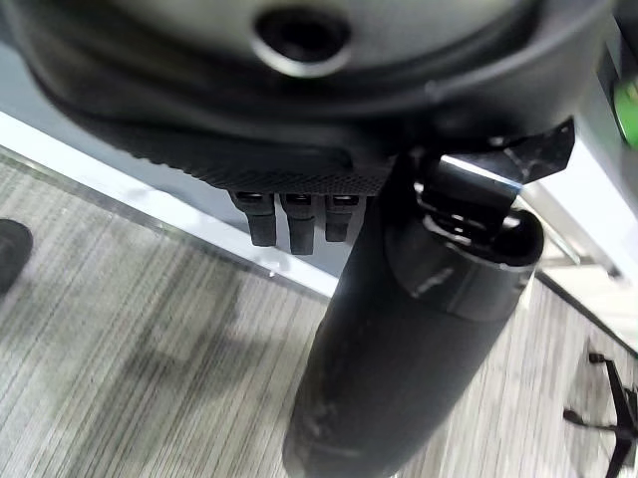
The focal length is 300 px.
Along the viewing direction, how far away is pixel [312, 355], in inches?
3.3in
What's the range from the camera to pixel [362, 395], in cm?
7.1cm
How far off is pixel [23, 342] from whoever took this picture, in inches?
16.1in
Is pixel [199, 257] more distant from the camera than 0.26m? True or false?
true
